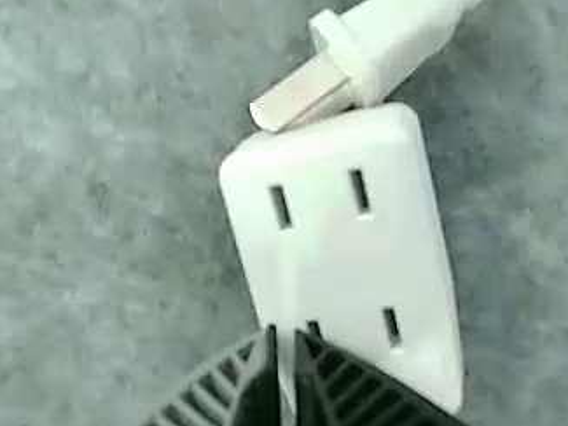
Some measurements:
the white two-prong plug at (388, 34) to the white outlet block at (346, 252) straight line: 0.03 metres.
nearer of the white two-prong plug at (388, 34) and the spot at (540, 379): The white two-prong plug at (388, 34).
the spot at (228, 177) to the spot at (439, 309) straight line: 0.04 metres.
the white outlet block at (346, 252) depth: 0.11 metres.
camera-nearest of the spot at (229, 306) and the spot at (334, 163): The spot at (334, 163).
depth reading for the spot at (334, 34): 0.12 metres.
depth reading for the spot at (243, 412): 0.10 metres.
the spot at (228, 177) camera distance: 0.12 metres.
